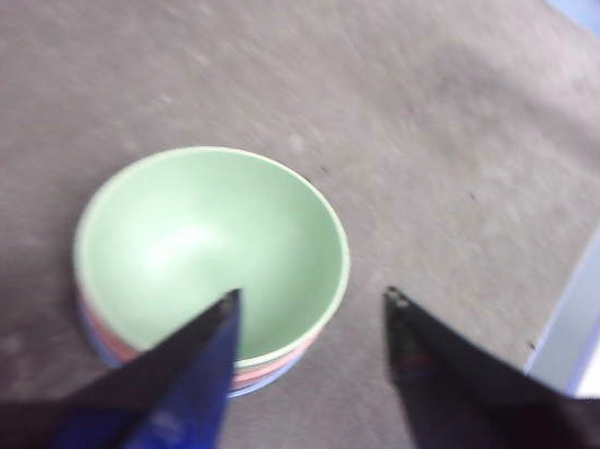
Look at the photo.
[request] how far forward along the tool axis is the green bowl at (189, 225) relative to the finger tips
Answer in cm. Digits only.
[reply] 21.9
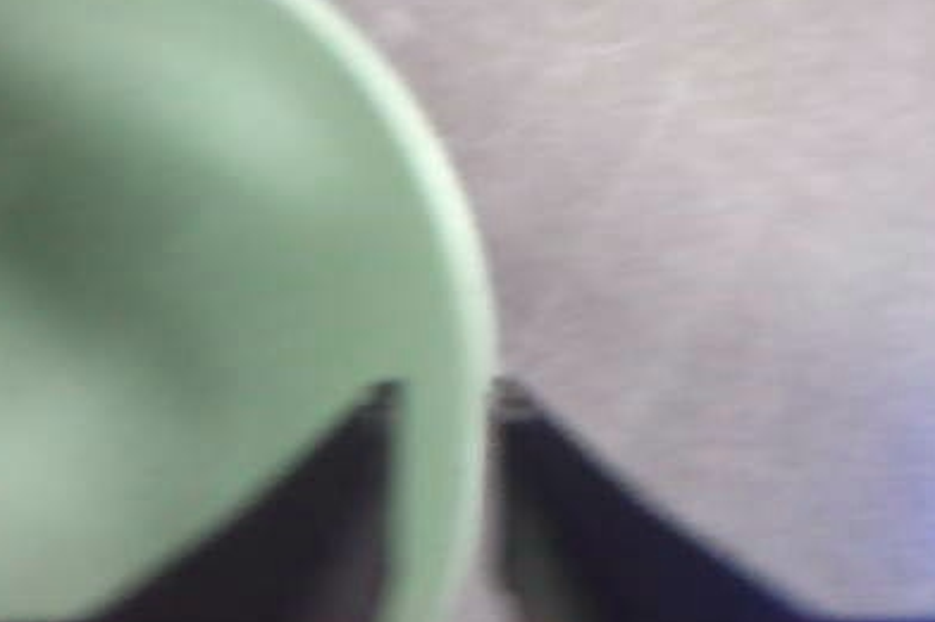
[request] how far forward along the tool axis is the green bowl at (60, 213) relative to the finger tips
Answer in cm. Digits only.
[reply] 10.1
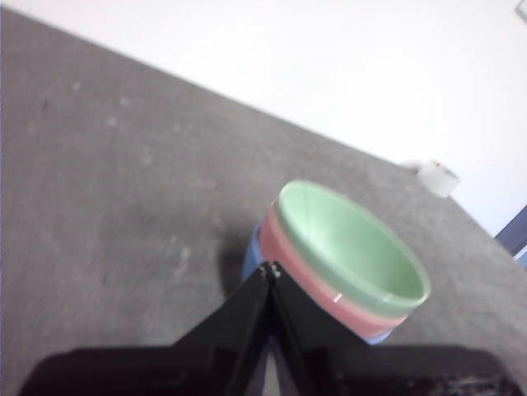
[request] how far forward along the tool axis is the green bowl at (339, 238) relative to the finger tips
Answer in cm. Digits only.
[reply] 24.2
